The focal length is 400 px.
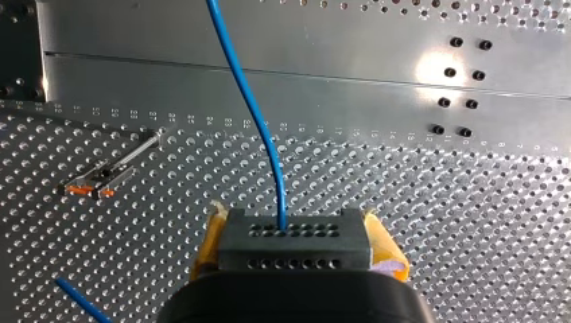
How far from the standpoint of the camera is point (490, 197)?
467 millimetres

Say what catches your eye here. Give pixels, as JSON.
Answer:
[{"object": "black connector", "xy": [292, 238]}]

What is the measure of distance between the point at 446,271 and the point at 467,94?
0.213 meters

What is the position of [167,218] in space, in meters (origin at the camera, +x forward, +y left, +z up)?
(0.470, 0.139, -0.053)

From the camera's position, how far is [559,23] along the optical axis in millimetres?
408

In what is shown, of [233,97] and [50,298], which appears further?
[50,298]

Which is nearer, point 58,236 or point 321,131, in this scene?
point 321,131

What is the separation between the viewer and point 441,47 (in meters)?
0.414

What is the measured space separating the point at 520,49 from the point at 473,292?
29.0 centimetres

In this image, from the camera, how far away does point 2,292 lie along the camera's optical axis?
1.638 feet

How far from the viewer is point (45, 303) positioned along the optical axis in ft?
1.664

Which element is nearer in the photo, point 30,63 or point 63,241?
point 30,63

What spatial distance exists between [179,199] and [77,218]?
0.121m

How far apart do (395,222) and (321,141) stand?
5.24 inches

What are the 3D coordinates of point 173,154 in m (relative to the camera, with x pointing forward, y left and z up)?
(0.447, 0.126, 0.021)

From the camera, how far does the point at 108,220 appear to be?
1.544 feet

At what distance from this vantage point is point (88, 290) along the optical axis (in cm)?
50.3

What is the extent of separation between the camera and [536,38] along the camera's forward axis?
0.412 metres
